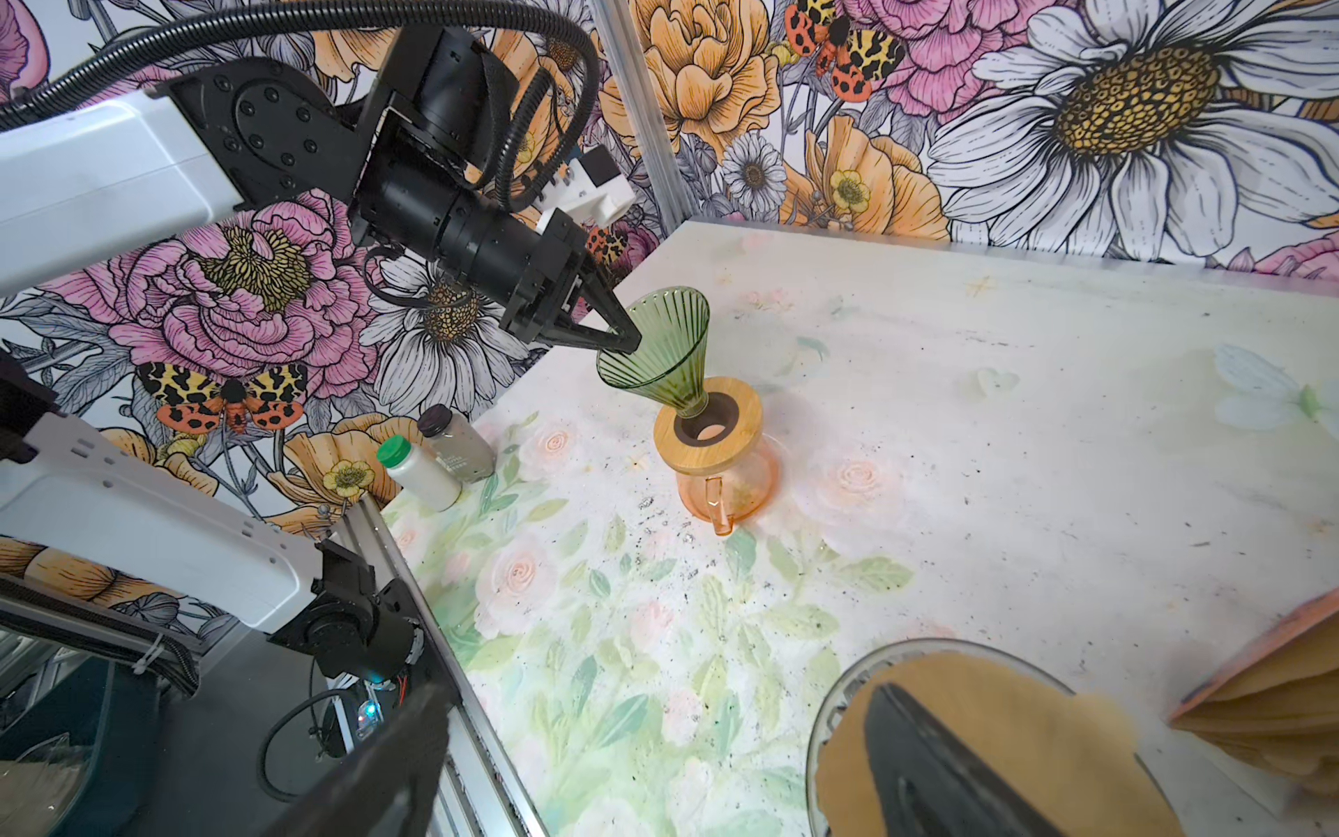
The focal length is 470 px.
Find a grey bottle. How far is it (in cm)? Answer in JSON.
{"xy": [453, 440], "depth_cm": 60.2}
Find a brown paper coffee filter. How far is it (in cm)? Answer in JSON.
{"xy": [1057, 745], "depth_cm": 16.3}
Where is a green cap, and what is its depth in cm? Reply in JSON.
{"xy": [392, 451], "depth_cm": 58.0}
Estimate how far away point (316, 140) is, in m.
0.259
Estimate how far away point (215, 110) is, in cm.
23.8
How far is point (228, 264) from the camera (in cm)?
54.8
